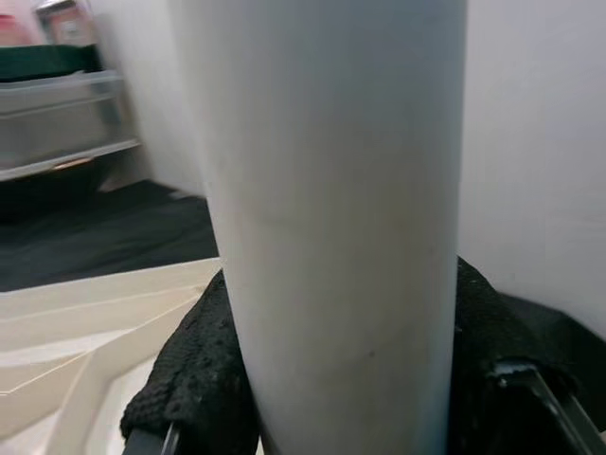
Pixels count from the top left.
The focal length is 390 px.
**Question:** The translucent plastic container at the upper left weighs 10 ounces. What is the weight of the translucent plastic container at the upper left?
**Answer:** 10 ounces

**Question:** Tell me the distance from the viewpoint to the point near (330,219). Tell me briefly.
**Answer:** Roughly 5 cm from the viewpoint.

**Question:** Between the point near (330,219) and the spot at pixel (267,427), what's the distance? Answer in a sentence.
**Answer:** The distance is about 4 cm.

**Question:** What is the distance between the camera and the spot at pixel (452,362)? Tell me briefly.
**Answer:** About 6 cm from the camera.

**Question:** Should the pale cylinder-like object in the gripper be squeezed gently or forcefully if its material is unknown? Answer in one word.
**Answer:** Gently

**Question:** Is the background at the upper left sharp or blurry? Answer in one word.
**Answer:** Blurry

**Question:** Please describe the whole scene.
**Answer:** A large, smooth, pale tapered object fills the middle of the view, with black textured gripper fingers on either side of it. Behind it are a cream-coloured tray-like surface with raised edges, a dark surface and a plain light wall. At the upper left there is a translucent plastic container with something dark green on top.

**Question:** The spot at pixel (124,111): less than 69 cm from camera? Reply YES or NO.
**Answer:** NO

